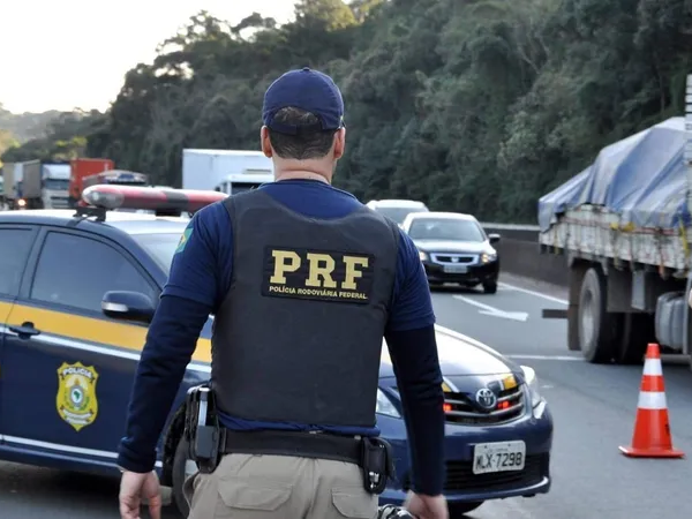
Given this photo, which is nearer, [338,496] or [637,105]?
[338,496]

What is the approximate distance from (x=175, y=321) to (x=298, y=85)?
0.62 m

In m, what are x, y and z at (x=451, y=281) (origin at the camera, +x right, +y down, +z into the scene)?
(2.00, 0.43, 30.38)

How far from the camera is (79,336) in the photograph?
8090 mm

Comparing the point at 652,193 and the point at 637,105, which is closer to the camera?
the point at 652,193

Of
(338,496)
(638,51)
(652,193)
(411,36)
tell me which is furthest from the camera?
(411,36)

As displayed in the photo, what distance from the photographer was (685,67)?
39.5 meters

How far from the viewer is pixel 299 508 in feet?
11.8

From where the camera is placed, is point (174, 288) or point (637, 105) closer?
point (174, 288)

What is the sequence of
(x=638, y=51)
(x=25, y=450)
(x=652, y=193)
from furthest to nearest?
(x=638, y=51)
(x=652, y=193)
(x=25, y=450)

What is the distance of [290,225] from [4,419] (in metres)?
4.90

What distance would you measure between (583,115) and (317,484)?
4367 centimetres

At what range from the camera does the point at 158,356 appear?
3.64 meters

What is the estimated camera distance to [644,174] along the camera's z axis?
688 inches

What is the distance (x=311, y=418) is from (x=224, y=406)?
20 centimetres

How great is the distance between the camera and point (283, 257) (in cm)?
367

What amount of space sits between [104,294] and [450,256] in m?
22.4

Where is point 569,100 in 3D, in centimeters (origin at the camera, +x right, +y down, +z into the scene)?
(683, -485, 4906)

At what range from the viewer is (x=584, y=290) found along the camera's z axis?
737 inches

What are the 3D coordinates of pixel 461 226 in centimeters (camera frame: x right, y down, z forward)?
(232, -66, 3213)

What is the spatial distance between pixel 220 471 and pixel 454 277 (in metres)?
26.7

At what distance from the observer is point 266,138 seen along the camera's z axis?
3819 millimetres

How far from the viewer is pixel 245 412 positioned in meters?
3.64
